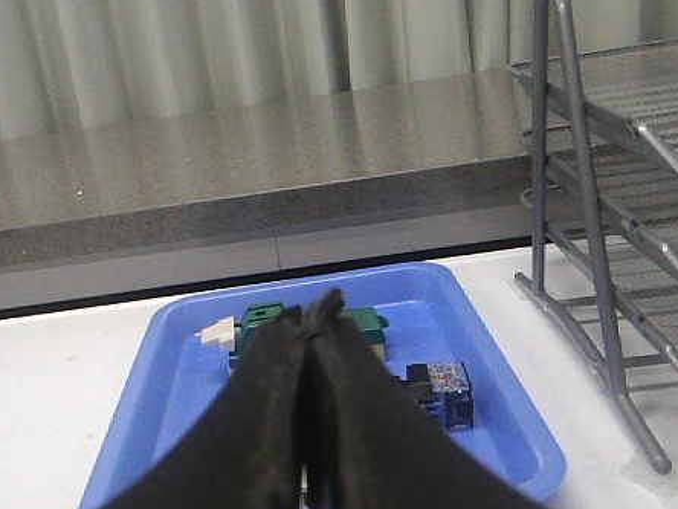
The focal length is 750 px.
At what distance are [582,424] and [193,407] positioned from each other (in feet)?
0.874

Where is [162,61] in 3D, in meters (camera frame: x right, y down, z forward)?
(-0.305, -0.332, 1.262)

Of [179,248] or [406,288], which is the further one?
[179,248]

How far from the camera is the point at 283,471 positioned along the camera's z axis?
0.079m

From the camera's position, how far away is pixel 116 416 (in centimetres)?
50.8

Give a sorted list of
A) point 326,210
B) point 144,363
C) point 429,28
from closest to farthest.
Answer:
point 144,363 < point 326,210 < point 429,28

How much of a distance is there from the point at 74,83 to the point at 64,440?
89.2 centimetres

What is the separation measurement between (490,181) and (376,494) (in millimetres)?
691

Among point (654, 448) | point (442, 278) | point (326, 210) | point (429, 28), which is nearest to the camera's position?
point (654, 448)

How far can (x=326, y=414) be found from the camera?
0.097m

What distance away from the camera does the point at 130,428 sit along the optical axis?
0.496m

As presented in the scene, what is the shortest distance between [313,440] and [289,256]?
0.666 meters

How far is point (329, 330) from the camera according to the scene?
0.112m

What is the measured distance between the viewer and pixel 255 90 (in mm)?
1288

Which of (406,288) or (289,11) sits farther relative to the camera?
(289,11)

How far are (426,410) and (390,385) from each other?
391 millimetres

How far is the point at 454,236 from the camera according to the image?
76.7cm

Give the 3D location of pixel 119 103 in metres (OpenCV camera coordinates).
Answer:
(-0.397, -0.274, 1.327)

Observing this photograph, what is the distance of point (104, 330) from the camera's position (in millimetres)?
711

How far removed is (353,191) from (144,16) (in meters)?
0.702

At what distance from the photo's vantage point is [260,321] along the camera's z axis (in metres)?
0.555

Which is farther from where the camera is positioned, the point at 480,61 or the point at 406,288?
the point at 480,61

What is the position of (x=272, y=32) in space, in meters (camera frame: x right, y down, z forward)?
(-0.116, -0.388, 1.284)
